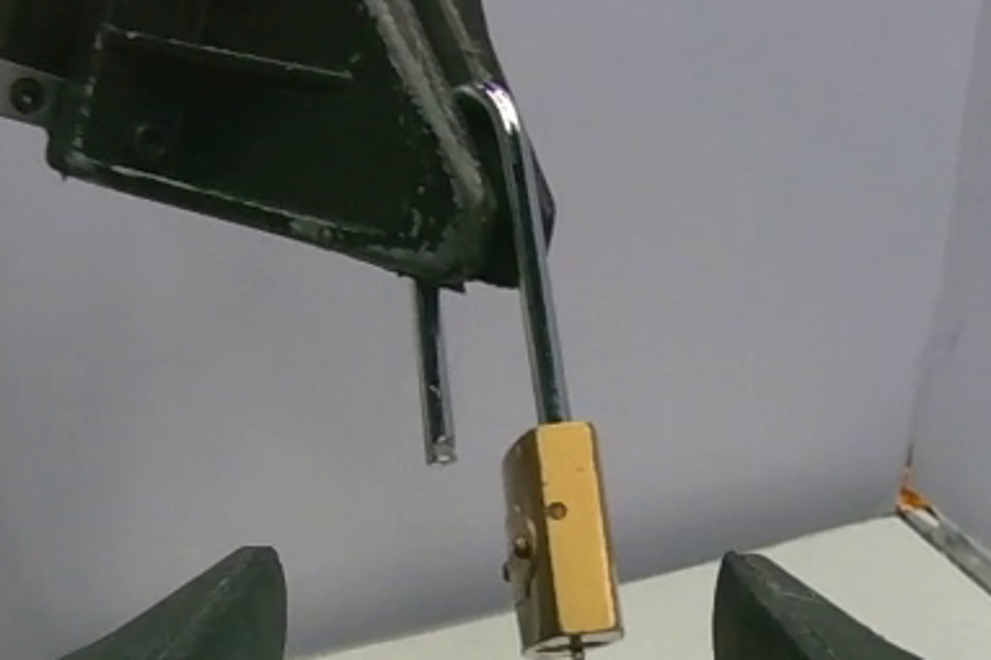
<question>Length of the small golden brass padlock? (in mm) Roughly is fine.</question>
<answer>26 millimeters</answer>
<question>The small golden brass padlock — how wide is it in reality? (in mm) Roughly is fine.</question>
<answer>12 millimeters</answer>
